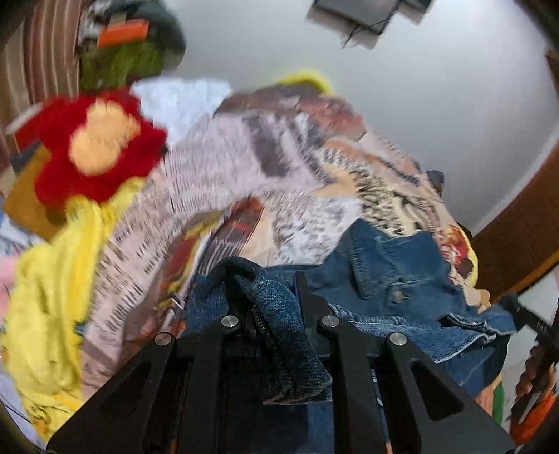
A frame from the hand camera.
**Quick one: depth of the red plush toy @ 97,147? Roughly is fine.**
about 254mm

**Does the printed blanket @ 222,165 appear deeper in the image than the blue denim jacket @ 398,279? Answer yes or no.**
yes

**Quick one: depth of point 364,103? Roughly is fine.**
about 1160mm

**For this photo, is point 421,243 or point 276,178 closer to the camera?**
point 421,243

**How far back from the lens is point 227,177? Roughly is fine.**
about 359mm

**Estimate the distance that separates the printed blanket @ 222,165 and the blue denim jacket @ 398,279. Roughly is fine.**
about 336mm

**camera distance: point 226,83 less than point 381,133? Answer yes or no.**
yes

